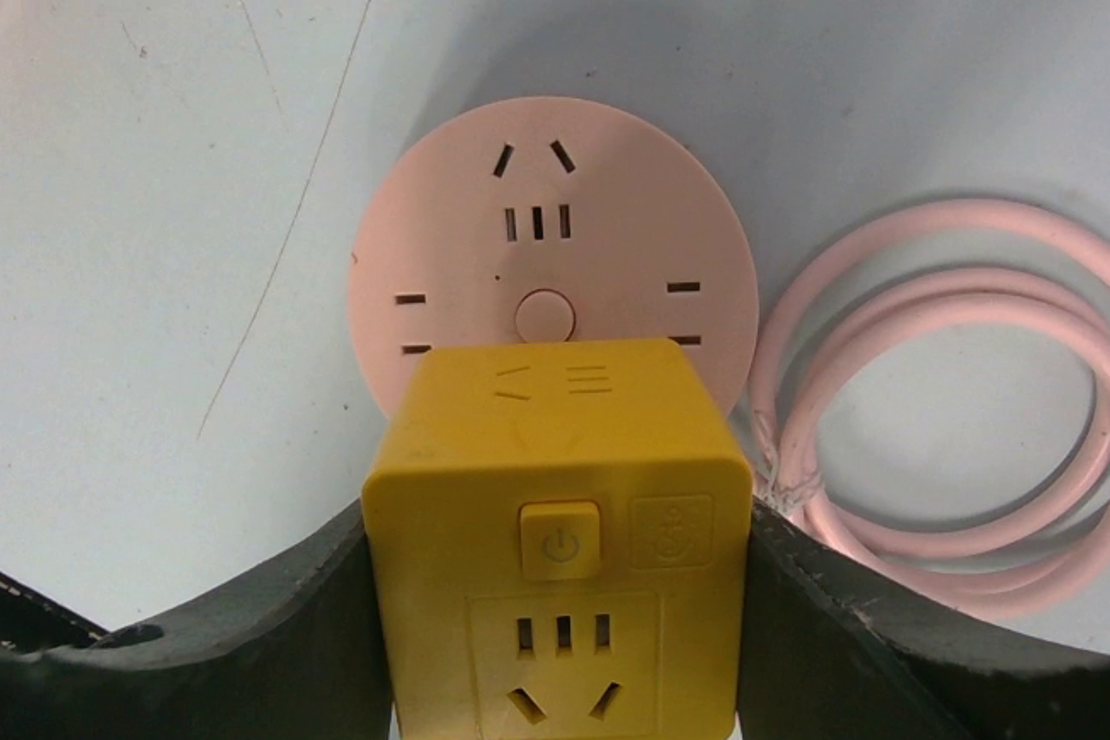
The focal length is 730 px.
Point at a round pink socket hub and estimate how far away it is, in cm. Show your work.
Location: (552, 233)
Edge pixels: (352, 255), (749, 253)
Apparent size = sqrt((749 - 352)^2 + (255 - 253)^2) = 397 px
Real size ≈ 9.5 cm
Distance from the camera = focal length * real size / apparent size = 730 * 9.5 / 397 = 17.5 cm
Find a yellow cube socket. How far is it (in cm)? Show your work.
Location: (557, 485)
Edge pixels: (373, 559), (747, 539)
Apparent size = sqrt((747 - 373)^2 + (559 - 539)^2) = 375 px
Real size ≈ 5.6 cm
Distance from the camera = focal length * real size / apparent size = 730 * 5.6 / 375 = 10.9 cm
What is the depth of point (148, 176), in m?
0.208
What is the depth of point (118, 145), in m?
0.206
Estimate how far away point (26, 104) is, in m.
0.206
